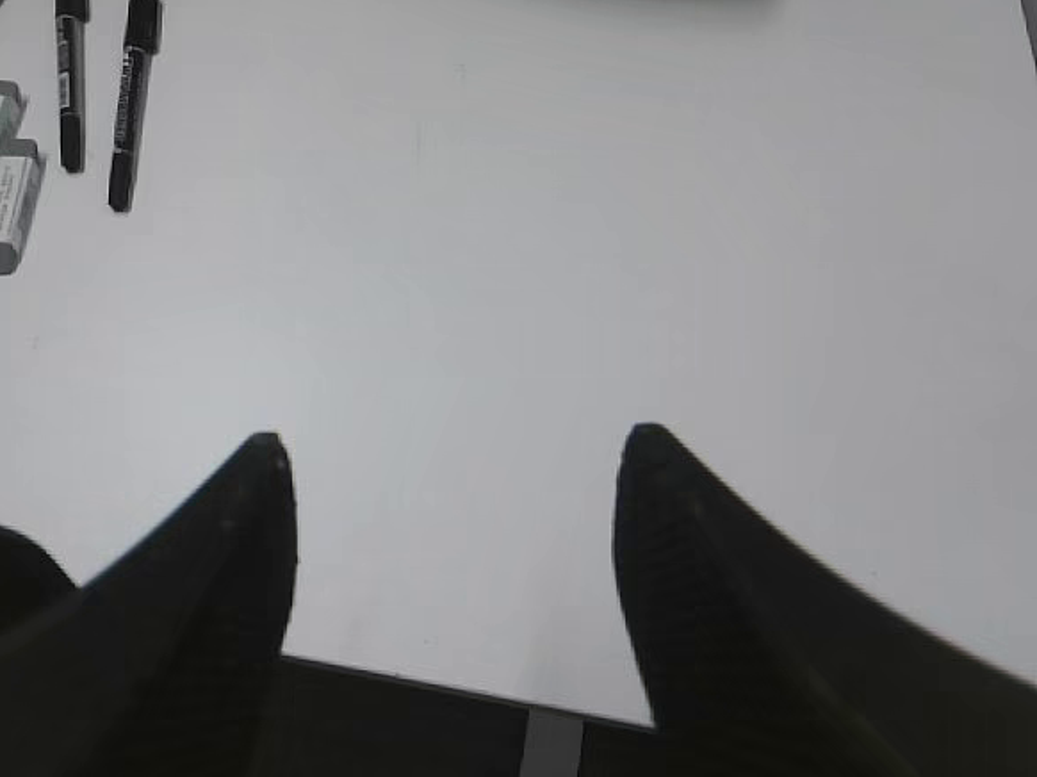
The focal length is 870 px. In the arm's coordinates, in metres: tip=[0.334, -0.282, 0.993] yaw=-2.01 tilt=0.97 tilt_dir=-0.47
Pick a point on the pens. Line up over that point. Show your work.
Pens: at (68, 56)
Going straight down, the gripper lands at: (426, 706)
Offset right in the image ≈ -0.174 m
Offset up in the image ≈ 0.283 m
Image right, in the arm's axes = (cos(yaw), sin(yaw)) = (cos(-2.01), sin(-2.01)) = (-0.425, -0.905)
Image up, in the arm's axes = (-sin(yaw), cos(yaw)) = (0.905, -0.425)
Move = offset right × image right + offset up × image up = -0.174 × (-0.425, -0.905) + 0.283 × (0.905, -0.425) = (0.330, 0.037) m
Goal = tip + move = (0.334, -0.282) + (0.330, 0.037) = (0.664, -0.245) m
Length of the move = √(0.330² + 0.037²) = 0.332 m
Lined up before moving (within 0.02 m)? 0.332 ≥ 0.02, so no
